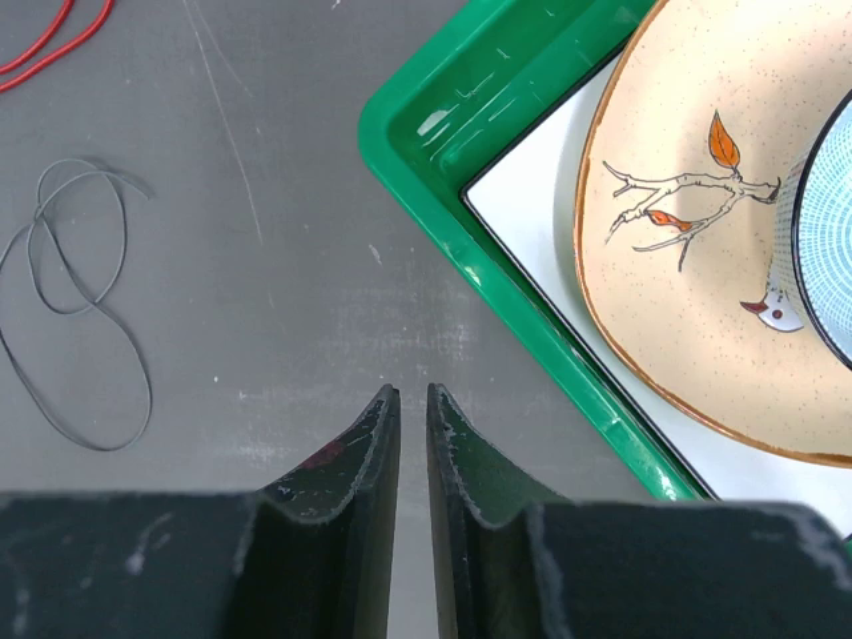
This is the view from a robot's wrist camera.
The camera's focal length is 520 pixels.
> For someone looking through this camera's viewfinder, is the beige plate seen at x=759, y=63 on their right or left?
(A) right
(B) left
A
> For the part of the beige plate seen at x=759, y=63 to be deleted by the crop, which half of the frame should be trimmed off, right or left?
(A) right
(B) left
A
